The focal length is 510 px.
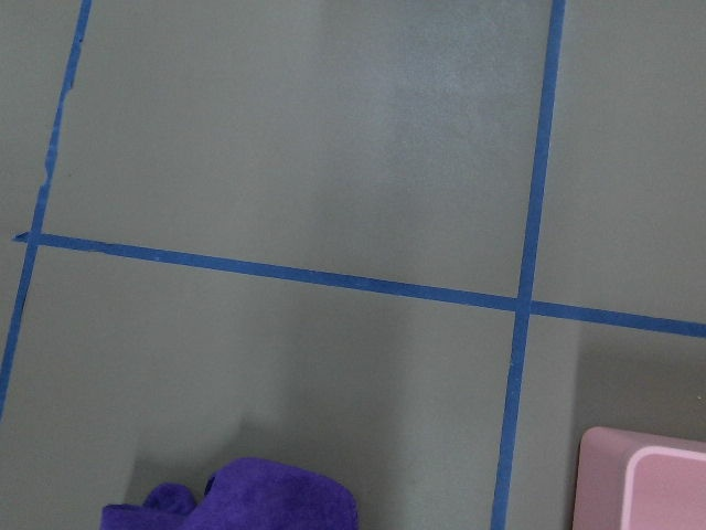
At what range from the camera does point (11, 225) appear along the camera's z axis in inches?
17.13

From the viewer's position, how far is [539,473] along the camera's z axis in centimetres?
36.6

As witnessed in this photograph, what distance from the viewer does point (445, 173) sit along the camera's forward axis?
15.65 inches

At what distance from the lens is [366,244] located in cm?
39.9

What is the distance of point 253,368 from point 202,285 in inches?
3.08

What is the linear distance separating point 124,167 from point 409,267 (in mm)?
254

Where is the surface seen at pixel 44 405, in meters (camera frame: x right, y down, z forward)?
(-0.252, 0.116, 0.414)

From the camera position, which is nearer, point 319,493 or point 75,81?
point 319,493

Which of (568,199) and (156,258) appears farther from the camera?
(156,258)

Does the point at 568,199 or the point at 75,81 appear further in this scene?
the point at 75,81

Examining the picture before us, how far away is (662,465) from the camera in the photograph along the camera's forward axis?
0.354 meters

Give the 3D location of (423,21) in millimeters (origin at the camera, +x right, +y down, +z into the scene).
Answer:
(56, -196, 414)

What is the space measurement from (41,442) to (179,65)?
33.0 cm

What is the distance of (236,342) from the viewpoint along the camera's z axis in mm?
402

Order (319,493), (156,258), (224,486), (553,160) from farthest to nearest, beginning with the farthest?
1. (156,258)
2. (553,160)
3. (319,493)
4. (224,486)

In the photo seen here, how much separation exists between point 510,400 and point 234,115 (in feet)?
1.025

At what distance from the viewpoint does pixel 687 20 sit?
0.389m

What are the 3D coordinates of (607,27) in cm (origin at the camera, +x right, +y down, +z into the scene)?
(19.7, -18.4, 39.6)

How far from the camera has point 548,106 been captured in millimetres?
394

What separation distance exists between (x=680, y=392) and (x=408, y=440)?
19.6 centimetres

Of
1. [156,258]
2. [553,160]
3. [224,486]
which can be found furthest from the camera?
[156,258]

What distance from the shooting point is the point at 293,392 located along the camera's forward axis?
0.393 m

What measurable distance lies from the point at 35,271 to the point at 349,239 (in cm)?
26.6
